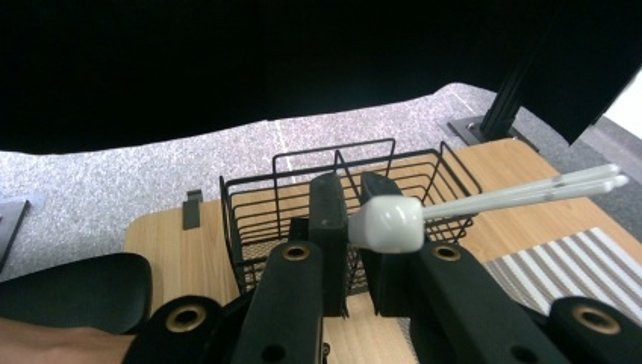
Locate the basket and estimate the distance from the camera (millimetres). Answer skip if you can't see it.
(288, 188), 452 mm
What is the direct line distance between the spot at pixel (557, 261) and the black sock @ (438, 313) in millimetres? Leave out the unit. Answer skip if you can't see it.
skip
